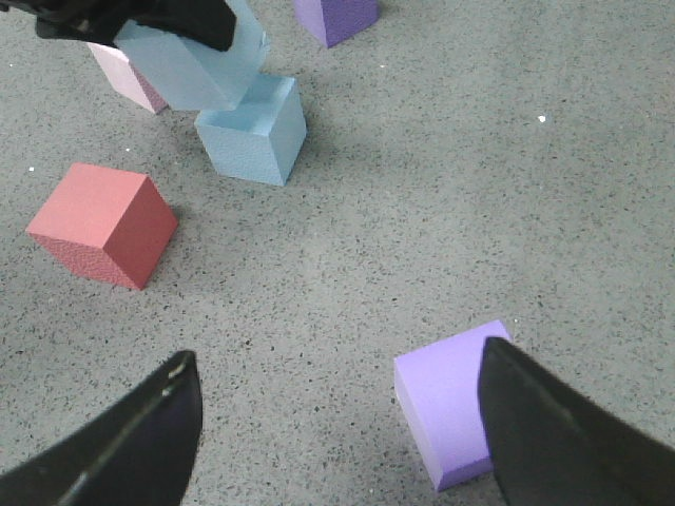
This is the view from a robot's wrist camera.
The pink cube at (107,224): nearer than 600 mm to the end effector's fingertips? -> Yes
What is the current distance between the fingertips and the pebbled blue block at (251,141)? Measure in millimeters. -> 289
How far must the end effector travel sideways and vertically to aim directly at the purple cube at (331,20)? Measure in millimeters. -> left by 9, up by 92
Looking down the gripper's axis, how far ahead of the tips is the purple cube at (331,20)? Measure in millimeters. -> 426
